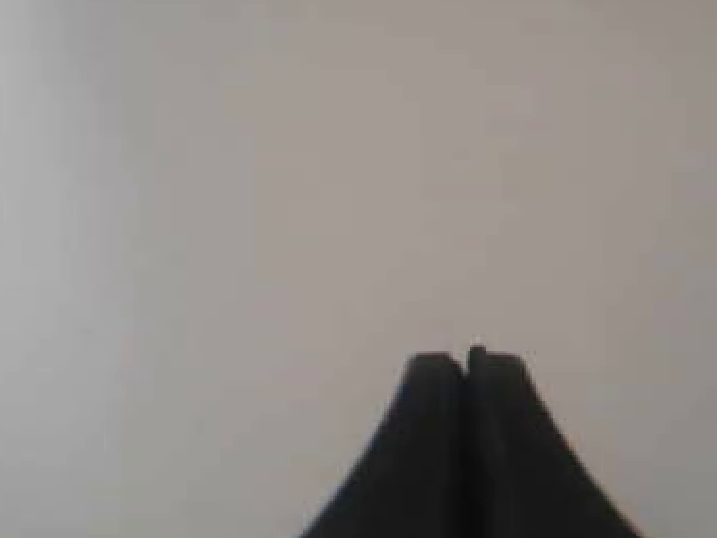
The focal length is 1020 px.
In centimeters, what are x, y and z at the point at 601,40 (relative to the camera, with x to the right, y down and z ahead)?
(9.4, -8.8, 38.2)

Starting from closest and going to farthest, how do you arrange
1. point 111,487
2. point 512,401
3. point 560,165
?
point 512,401, point 111,487, point 560,165

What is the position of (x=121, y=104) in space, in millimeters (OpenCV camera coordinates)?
(-79, -55, 346)

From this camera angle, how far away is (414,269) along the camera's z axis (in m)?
0.298

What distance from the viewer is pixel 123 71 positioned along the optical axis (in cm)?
35.9

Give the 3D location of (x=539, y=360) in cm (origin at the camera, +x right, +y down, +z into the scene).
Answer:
(4.9, 2.5, 27.6)

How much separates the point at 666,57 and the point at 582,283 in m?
0.128

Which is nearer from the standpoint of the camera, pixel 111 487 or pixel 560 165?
pixel 111 487

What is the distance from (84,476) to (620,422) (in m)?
0.131

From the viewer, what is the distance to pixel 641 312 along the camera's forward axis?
28.9cm

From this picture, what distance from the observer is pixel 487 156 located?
333 millimetres

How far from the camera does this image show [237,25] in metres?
0.381

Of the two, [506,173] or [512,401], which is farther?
[506,173]

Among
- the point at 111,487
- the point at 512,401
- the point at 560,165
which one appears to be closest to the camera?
the point at 512,401

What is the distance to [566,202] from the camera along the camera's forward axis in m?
0.318

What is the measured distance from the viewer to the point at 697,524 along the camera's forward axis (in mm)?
245

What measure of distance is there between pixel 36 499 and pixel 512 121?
0.619 feet

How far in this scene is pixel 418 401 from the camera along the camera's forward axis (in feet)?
0.341

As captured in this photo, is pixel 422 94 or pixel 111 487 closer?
pixel 111 487

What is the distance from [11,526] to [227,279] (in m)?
0.084

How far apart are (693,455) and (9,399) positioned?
0.556ft

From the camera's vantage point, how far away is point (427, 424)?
98 millimetres

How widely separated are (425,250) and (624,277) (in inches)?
2.34
